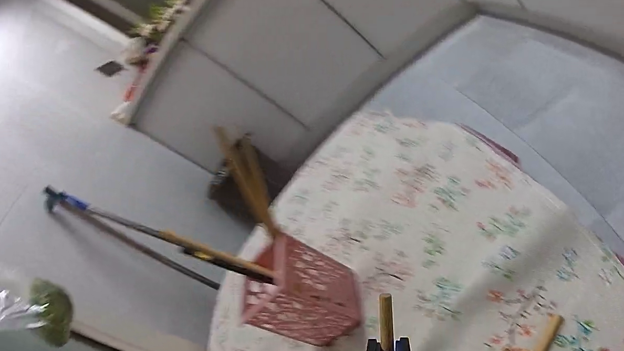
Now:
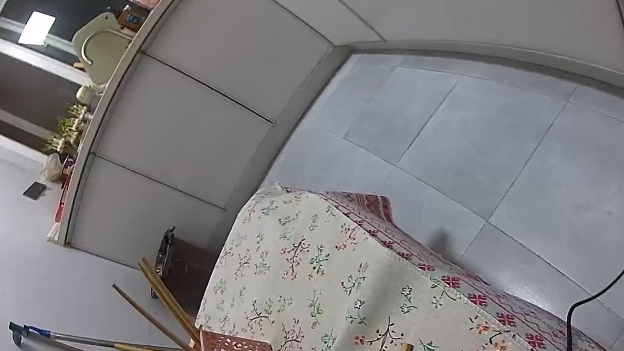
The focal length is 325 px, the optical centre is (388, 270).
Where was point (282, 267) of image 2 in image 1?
[394, 189]
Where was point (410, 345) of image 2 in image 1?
[562, 318]
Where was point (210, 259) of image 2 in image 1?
[281, 174]
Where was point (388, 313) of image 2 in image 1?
[541, 274]
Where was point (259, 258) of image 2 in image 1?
[363, 175]
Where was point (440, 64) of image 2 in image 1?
[576, 49]
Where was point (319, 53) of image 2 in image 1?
[445, 2]
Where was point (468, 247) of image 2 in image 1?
hidden
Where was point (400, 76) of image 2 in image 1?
[530, 48]
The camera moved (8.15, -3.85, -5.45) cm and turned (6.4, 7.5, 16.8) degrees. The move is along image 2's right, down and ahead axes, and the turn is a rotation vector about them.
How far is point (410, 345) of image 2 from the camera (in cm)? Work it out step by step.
Match in image 1: (562, 318)
Lens distortion: too large to triangulate
Depth ~ 26.1 cm
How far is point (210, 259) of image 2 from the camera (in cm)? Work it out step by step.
Match in image 1: (281, 174)
Lens distortion: too large to triangulate
Depth ~ 111.2 cm
